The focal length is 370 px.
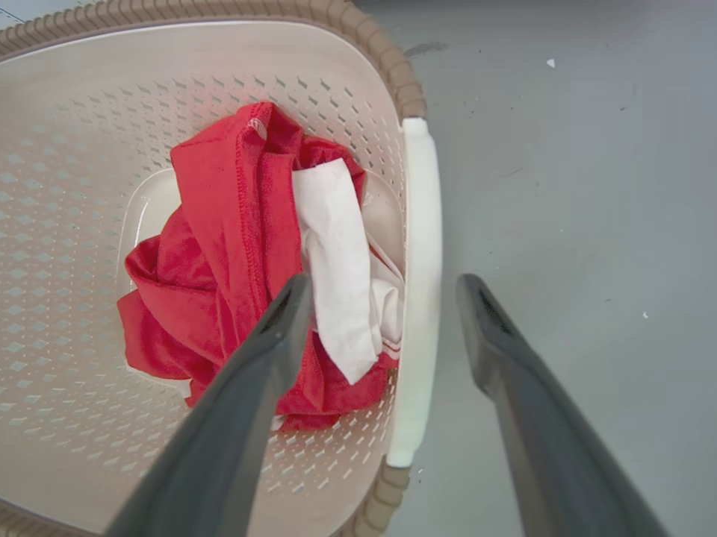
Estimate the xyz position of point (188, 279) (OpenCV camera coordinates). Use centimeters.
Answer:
(-12.2, 0.8, 27.1)

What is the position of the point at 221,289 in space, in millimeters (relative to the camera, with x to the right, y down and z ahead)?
(-90, 13, 249)

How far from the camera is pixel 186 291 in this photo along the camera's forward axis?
0.262 m

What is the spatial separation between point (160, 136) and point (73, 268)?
0.446ft

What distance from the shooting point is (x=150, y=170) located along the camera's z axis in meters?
0.354

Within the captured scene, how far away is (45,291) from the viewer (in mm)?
305

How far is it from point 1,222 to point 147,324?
0.138 metres

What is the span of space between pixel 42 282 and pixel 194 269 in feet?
0.467

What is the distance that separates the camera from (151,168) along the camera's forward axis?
1.156ft

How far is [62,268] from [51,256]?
0.012 meters

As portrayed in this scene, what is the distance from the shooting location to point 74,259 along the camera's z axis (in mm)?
324

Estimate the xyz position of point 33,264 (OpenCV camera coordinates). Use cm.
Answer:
(-26.1, -0.3, 30.2)

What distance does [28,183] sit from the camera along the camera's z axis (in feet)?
0.962

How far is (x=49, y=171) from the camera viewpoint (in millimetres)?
301

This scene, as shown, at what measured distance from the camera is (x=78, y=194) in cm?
32.5

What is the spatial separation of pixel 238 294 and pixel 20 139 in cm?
20.8

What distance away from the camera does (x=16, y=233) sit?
0.292m
